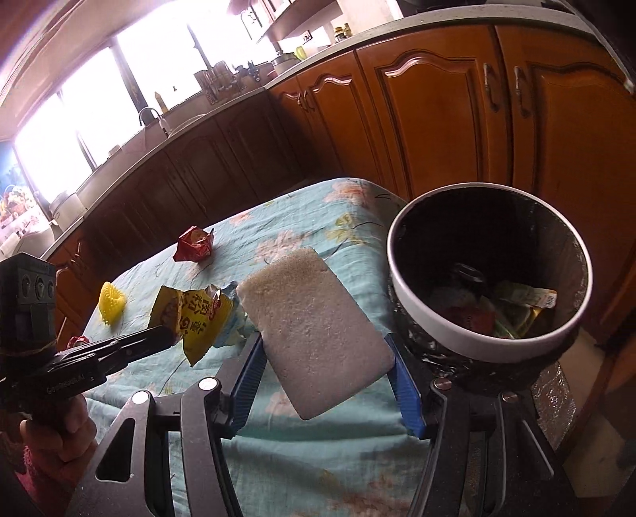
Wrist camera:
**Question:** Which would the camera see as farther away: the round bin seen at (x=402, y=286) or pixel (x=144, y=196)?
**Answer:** pixel (x=144, y=196)

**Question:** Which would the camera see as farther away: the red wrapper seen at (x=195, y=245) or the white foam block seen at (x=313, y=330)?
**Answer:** red wrapper

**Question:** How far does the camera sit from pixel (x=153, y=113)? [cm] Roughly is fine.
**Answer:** 125

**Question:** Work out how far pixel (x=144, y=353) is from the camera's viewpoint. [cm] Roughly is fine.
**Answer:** 14

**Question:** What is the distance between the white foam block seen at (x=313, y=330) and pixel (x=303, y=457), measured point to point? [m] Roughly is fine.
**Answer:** 0.10

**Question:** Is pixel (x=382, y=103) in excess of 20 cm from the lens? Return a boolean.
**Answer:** true

